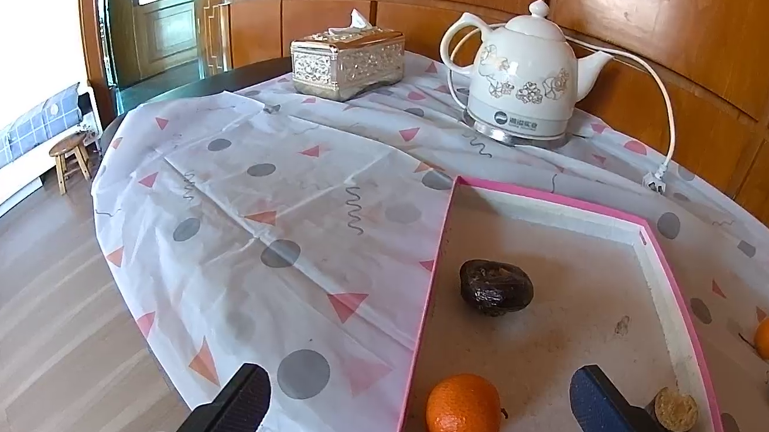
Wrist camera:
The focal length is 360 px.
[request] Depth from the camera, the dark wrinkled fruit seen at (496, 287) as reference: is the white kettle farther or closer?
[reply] farther
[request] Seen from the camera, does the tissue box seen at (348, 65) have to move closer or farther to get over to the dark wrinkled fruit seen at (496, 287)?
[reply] closer
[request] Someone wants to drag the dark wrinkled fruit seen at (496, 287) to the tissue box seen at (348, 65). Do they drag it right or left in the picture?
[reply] left
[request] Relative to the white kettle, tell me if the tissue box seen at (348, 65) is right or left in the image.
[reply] left
